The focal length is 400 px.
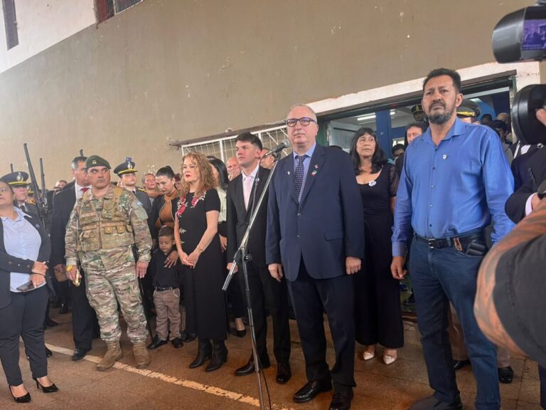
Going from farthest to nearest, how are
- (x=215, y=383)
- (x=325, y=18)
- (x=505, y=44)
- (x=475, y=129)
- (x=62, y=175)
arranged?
(x=62, y=175)
(x=325, y=18)
(x=215, y=383)
(x=475, y=129)
(x=505, y=44)

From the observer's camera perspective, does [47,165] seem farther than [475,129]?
Yes

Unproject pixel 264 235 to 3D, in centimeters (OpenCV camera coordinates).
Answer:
(-6, 23, 306)

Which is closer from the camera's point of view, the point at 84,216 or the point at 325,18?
the point at 84,216

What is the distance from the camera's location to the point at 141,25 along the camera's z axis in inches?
315

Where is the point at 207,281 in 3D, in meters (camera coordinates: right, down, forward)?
(-0.54, 0.64, 3.37)

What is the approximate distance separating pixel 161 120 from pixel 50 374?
539cm

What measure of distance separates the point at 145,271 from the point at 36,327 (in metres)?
0.90

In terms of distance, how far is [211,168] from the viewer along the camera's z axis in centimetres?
353

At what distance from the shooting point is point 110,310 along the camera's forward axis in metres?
3.54

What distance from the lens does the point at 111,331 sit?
362 cm

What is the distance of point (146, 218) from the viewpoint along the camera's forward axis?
3.65 meters

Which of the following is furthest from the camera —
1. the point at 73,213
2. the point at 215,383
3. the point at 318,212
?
the point at 73,213

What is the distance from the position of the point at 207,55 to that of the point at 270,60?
1.46 m

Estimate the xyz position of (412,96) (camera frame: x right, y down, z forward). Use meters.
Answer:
(1.67, -1.29, 4.82)

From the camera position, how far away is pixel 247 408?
8.61ft

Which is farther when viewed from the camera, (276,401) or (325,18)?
(325,18)

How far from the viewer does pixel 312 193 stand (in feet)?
8.27

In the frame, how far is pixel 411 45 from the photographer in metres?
4.77

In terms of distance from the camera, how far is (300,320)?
8.73ft

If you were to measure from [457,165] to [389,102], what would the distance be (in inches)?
124

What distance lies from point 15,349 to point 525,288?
11.4 feet

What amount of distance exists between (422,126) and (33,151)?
10.5 meters
